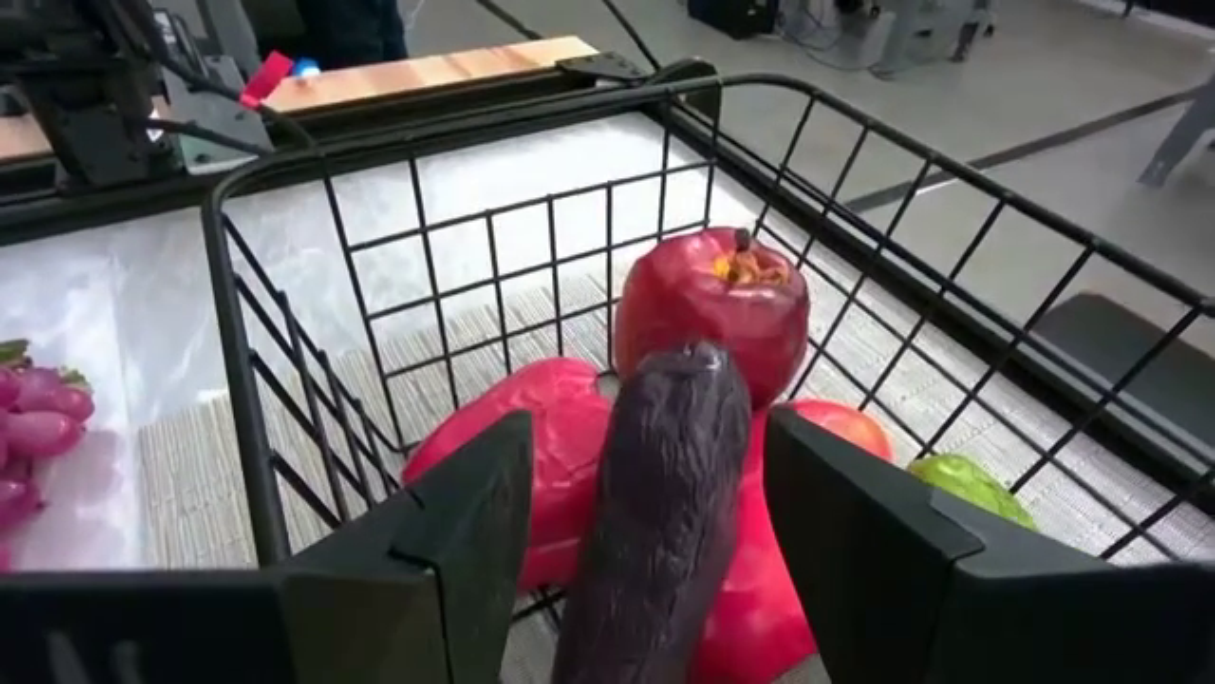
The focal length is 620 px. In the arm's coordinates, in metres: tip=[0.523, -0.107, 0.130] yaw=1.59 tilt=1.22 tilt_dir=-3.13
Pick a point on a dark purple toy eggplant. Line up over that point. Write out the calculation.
Dark purple toy eggplant: pixel (663, 474)
Spot straight below the gripper: (643, 590)
Offset right in the image ≈ 0.005 m
Offset up in the image ≈ 0.023 m
Image right, in the arm's axes = (cos(yaw), sin(yaw)) = (cos(1.59), sin(1.59)) = (-0.019, 1.000)
Image up, in the arm's axes = (-sin(yaw), cos(yaw)) = (-1.000, -0.019)
Move = offset right × image right + offset up × image up = 0.005 × (-0.019, 1.000) + 0.023 × (-1.000, -0.019) = (-0.023, 0.005) m
Target = tip + move = (0.523, -0.107) + (-0.023, 0.005) = (0.500, -0.102) m
Length of the move = √((-0.023)² + 0.005²) = 0.024 m
Lined up already (within 0.02 m)? 0.024 ≥ 0.02, so no
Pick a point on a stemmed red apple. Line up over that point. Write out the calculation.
Stemmed red apple: pixel (712, 303)
Spot straight below the gripper: (643, 590)
Offset right in the image ≈ 0.027 m
Offset up in the image ≈ 0.099 m
Image right, in the arm's axes = (cos(yaw), sin(yaw)) = (cos(1.59), sin(1.59)) = (-0.019, 1.000)
Image up, in the arm's axes = (-sin(yaw), cos(yaw)) = (-1.000, -0.019)
Move = offset right × image right + offset up × image up = 0.027 × (-0.019, 1.000) + 0.099 × (-1.000, -0.019) = (-0.100, 0.025) m
Target = tip + move = (0.523, -0.107) + (-0.100, 0.025) = (0.423, -0.082) m
Length of the move = √((-0.100)² + 0.025²) = 0.103 m
Lined up already (within 0.02 m)? 0.103 ≥ 0.02, so no
